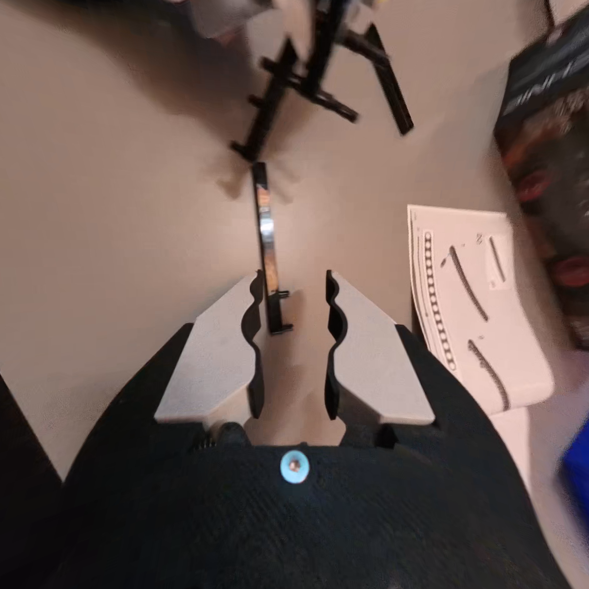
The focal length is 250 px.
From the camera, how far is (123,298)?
147mm

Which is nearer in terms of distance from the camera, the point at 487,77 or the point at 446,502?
the point at 446,502

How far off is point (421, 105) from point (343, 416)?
273 mm

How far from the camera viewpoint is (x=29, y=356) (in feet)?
0.436

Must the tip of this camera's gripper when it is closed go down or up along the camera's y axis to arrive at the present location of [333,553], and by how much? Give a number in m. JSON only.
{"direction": "down", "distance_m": 0.056}

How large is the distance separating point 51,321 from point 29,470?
0.079 meters

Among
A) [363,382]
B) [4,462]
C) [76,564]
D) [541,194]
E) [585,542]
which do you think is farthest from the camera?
[585,542]

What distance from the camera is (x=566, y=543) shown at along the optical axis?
271 mm

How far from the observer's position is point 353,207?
7.81 inches

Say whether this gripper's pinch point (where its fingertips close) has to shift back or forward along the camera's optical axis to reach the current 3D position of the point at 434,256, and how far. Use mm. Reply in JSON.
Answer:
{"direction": "forward", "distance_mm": 69}

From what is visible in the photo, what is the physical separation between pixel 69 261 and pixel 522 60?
43.1 cm

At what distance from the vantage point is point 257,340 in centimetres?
17.2

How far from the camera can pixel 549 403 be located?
26.7cm

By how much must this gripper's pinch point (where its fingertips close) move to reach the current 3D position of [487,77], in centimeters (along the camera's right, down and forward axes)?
(19.5, -20.5, 9.7)

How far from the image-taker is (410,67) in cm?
21.9

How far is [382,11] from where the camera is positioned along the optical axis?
0.690 feet

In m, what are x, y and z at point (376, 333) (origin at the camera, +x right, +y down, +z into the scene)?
(0.029, 0.014, 0.088)

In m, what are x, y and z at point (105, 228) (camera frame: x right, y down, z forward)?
(-0.111, -0.039, 0.145)

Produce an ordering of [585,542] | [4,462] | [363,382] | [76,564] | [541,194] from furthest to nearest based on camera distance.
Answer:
[585,542]
[541,194]
[4,462]
[363,382]
[76,564]

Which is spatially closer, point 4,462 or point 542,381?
point 4,462

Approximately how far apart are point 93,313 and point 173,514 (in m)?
0.140

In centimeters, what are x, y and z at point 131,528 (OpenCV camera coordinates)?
(-2.7, 4.0, 4.2)

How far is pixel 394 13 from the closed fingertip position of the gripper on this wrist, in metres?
0.252

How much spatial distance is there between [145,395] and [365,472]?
5.8cm

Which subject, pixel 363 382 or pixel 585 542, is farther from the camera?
pixel 585 542

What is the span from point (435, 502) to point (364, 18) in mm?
311

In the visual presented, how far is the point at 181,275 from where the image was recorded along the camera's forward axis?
158 mm
